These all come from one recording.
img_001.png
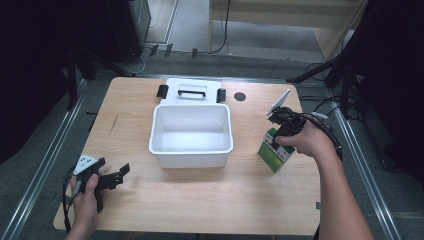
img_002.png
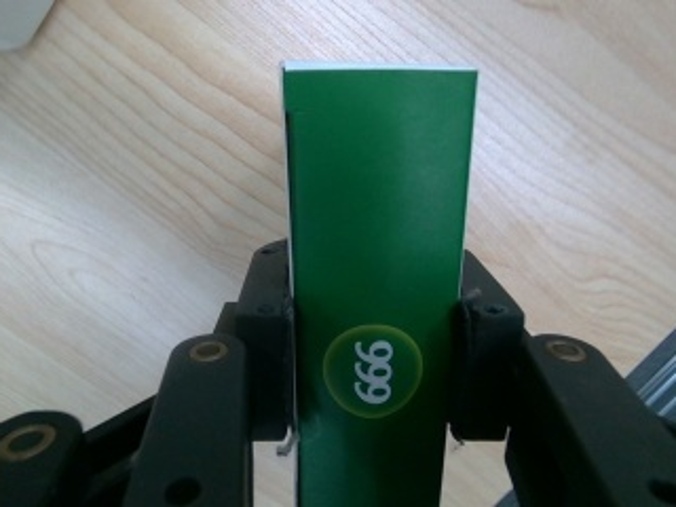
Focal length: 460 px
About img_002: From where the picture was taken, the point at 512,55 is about 19.9 centimetres away.
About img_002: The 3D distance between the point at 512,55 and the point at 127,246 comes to 19.3 centimetres.
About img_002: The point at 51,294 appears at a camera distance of 21.9 centimetres.
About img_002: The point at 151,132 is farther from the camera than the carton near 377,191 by 12.5 centimetres.
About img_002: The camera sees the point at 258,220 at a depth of 21.3 centimetres.
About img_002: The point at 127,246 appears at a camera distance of 21.4 centimetres.
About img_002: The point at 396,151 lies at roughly 7.5 centimetres from the camera.
